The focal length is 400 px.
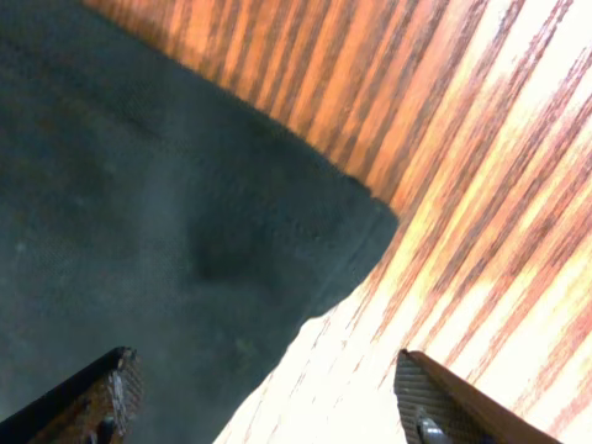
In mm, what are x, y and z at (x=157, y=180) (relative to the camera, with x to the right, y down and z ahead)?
(-35, -10, 98)

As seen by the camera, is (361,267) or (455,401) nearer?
(455,401)

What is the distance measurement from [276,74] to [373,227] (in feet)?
0.144

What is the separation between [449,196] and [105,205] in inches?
3.45

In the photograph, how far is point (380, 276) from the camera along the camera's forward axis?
0.362 feet

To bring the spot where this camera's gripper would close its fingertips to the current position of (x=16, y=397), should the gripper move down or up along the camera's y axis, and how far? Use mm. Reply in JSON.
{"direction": "down", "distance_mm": 26}

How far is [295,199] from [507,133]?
0.051 metres

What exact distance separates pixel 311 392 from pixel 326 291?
4.0 cm

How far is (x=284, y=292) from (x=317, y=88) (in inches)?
2.05

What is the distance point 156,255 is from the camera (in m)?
0.107

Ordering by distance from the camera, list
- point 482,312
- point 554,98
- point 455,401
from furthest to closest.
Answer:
point 482,312
point 554,98
point 455,401

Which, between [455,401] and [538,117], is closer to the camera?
[455,401]

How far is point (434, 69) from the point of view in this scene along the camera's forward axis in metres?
0.090

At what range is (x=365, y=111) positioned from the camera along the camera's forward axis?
0.094m

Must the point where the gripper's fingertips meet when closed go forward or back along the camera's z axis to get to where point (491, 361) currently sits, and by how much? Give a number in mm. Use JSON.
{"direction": "forward", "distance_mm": 25}

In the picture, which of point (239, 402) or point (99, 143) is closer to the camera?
point (99, 143)

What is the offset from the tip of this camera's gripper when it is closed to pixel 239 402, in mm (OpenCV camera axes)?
(-11, 23, 32)

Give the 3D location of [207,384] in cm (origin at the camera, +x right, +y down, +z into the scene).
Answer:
(-2.7, 5.0, 12.2)

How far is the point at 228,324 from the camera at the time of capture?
0.112 metres

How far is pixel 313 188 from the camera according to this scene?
0.097 m

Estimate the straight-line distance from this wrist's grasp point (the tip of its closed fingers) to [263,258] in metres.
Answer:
0.026

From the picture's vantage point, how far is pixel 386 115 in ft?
0.309

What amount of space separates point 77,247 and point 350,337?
0.269 ft

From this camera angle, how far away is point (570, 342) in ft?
0.382

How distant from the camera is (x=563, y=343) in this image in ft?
0.383

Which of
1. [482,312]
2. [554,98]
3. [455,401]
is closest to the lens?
[455,401]

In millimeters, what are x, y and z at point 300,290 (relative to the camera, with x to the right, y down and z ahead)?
(1, 18, 106)
